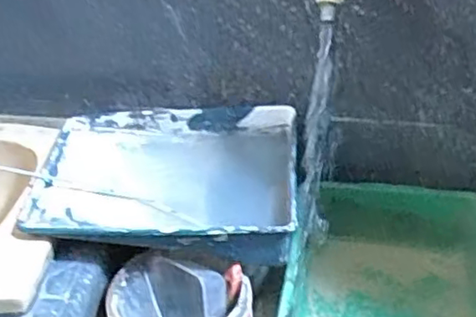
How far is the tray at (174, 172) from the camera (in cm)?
88.7
